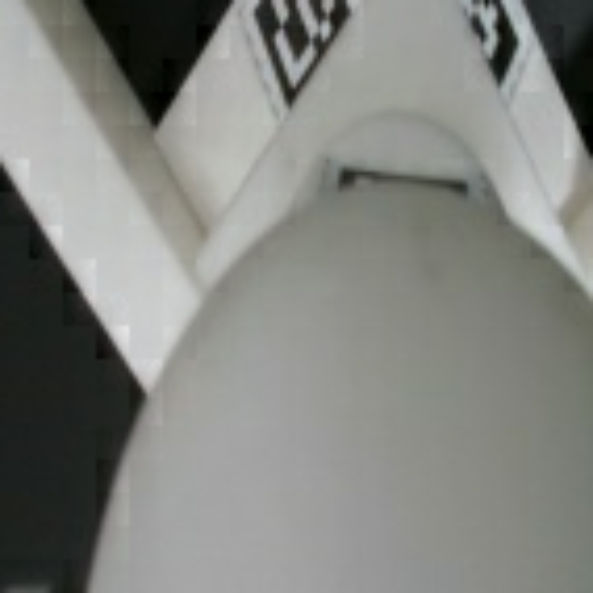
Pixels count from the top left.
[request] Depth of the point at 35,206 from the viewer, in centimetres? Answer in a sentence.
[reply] From the viewpoint of this photo, the point at 35,206 is 15.8 centimeters away.
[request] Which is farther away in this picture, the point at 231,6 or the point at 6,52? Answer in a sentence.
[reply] Between the point at 231,6 and the point at 6,52, the greater distance from the camera belongs to the point at 231,6.
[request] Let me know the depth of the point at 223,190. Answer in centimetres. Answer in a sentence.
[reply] The photo places the point at 223,190 at a depth of 17.2 centimeters.
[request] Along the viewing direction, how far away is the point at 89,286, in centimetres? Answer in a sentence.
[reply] Relative to the camera, the point at 89,286 sits at a depth of 16.1 centimeters.
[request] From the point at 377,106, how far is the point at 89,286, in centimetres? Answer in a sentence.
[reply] Measured point to point, the point at 377,106 and the point at 89,286 are 7.9 centimeters apart.
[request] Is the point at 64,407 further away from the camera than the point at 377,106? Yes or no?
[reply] Yes
